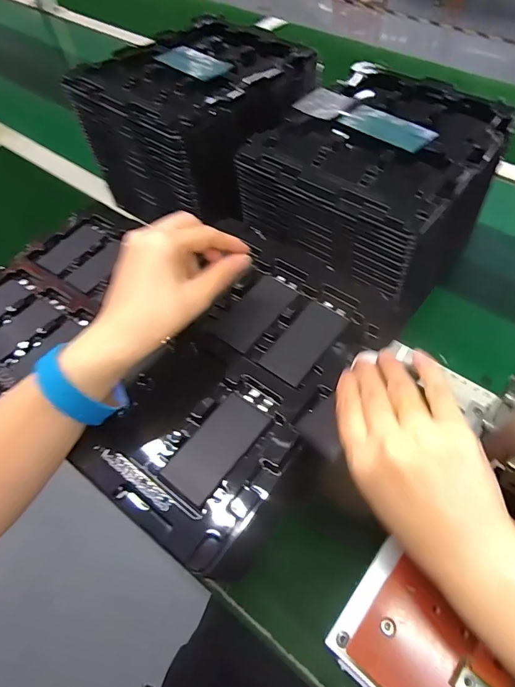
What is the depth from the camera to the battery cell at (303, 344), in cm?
36.1
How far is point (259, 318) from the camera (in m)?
0.378
